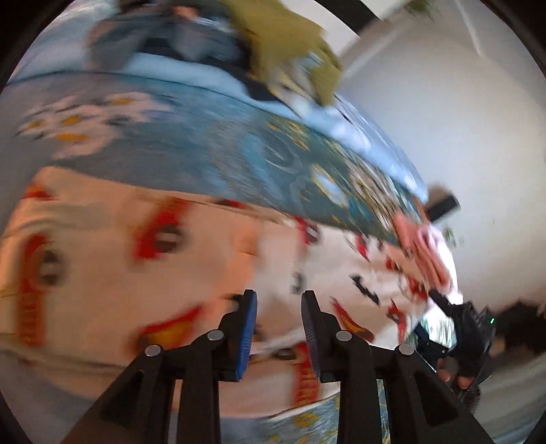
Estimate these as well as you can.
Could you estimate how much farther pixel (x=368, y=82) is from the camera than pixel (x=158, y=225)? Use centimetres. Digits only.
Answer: 197.8
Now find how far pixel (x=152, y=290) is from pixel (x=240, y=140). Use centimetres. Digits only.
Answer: 21.9
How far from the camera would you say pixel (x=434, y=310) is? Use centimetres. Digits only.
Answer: 33.8
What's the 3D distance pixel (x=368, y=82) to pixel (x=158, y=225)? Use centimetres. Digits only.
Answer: 327.1
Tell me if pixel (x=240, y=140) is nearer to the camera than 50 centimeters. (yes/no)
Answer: yes
